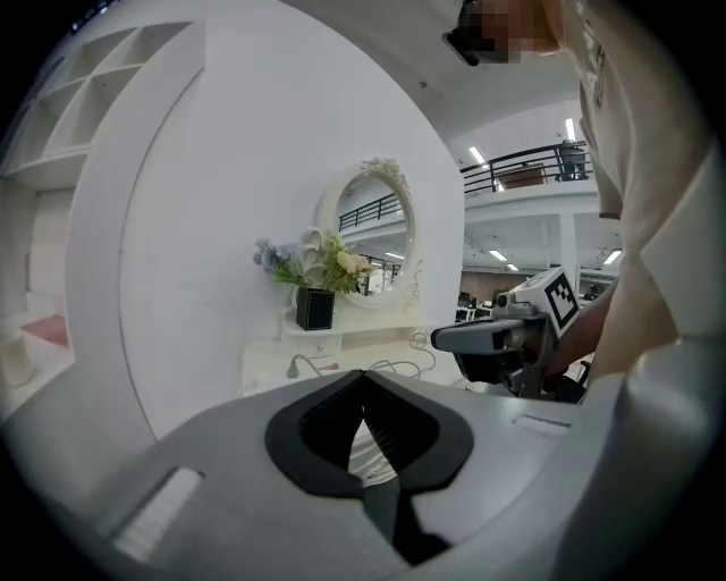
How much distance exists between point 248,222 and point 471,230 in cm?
481.3

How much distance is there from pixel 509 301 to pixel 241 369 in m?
0.79

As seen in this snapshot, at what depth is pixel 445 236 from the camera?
3.672 ft

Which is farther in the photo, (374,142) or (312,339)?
(374,142)

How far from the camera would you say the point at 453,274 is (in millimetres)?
1226

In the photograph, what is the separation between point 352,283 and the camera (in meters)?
0.60

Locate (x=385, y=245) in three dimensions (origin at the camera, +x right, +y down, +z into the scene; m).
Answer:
(0.106, -0.220, 0.856)

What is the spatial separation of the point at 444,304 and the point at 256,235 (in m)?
1.20

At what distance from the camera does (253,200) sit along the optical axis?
503mm

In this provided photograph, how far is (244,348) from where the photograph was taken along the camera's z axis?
1.615ft

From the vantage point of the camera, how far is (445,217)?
1107mm

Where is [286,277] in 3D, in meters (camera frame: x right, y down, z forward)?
(-0.231, -0.033, 0.480)

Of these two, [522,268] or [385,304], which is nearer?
[385,304]

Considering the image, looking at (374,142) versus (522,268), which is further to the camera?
(522,268)

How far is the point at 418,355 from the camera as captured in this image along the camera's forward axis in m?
0.62

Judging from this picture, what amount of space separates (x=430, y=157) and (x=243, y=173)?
116.0 cm

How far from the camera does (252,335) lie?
548 millimetres

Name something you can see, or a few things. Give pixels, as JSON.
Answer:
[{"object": "cable", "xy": [391, 364]}]
